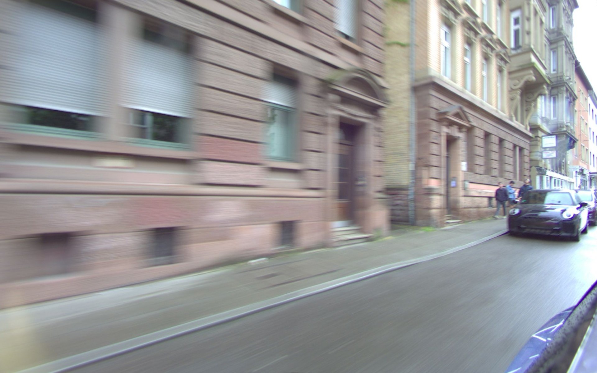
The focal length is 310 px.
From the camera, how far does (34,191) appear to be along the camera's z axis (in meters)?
3.77

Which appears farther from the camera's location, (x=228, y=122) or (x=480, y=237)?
(x=480, y=237)

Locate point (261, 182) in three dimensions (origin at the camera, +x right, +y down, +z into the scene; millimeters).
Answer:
(-645, -8, 5973)

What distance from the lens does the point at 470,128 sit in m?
13.7

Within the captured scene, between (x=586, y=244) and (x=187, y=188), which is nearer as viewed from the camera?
(x=187, y=188)

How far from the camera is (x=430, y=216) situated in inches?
411

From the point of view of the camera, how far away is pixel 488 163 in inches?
588

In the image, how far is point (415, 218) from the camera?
1097cm

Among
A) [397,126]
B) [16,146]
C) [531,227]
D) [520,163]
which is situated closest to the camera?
[16,146]

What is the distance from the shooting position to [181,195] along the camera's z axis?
16.2 ft

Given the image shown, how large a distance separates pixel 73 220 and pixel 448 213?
38.7ft

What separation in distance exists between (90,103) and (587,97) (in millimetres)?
50254

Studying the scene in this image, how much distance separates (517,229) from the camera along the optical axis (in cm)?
927

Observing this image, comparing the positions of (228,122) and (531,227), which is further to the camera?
(531,227)

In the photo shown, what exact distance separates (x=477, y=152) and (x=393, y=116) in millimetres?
4610

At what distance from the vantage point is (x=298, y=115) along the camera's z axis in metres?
7.04

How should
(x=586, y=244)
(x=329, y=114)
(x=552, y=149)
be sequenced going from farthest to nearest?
(x=552, y=149) > (x=586, y=244) > (x=329, y=114)

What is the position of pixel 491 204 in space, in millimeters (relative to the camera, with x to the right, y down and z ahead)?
(9069, 956, 14211)

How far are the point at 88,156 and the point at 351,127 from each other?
6.14m

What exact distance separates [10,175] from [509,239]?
416 inches

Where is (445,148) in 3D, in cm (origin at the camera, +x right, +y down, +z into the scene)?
(539, -119, 1104)

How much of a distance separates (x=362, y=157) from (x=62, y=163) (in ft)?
21.3

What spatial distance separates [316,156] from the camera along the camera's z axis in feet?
22.8
